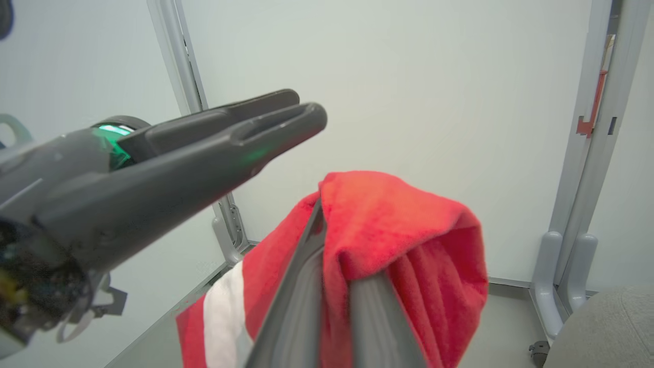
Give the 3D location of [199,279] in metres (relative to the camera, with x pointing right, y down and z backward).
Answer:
(-0.398, 0.294, -0.771)

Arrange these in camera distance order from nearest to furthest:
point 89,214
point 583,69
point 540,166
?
1. point 89,214
2. point 583,69
3. point 540,166

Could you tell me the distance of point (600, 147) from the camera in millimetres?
470

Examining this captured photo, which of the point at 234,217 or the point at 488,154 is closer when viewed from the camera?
the point at 488,154

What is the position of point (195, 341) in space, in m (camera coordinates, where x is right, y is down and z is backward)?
(-0.057, 0.068, -0.106)

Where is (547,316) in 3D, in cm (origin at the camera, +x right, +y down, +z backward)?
(49.1, 29.2, -53.5)

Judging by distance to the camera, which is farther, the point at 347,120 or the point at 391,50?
the point at 347,120

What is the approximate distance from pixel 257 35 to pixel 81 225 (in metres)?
0.712

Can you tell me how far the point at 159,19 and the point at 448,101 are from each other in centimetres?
73.9

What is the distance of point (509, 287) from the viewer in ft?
2.303

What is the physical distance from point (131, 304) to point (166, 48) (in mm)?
658

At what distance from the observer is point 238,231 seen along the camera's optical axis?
956 mm

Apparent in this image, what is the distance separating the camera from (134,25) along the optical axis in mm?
572

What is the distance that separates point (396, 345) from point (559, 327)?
716 millimetres

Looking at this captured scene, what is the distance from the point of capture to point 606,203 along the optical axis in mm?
497

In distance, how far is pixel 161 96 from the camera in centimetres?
64.1

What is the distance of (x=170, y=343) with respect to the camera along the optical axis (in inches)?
26.78

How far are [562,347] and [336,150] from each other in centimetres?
57.4

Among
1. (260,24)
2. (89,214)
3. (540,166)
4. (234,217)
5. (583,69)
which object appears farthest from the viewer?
(234,217)

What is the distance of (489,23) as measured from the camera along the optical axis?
18.36 inches

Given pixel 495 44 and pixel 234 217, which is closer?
pixel 495 44

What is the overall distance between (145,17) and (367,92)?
1.892 ft

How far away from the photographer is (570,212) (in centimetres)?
53.4
